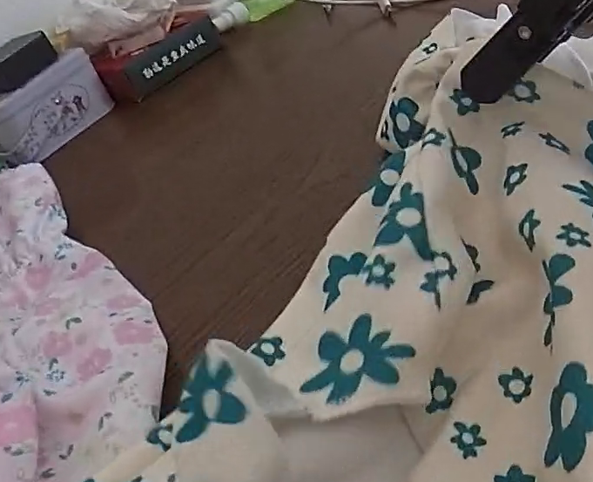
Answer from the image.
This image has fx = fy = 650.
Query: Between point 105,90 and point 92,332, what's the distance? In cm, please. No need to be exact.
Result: Approximately 34 cm
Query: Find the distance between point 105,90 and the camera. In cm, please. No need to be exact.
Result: Approximately 56 cm
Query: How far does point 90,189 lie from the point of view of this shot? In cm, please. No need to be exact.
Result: Approximately 44 cm
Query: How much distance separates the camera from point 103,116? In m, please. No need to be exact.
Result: Approximately 0.55 m
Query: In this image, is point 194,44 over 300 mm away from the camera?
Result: Yes
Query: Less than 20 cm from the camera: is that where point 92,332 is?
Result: No
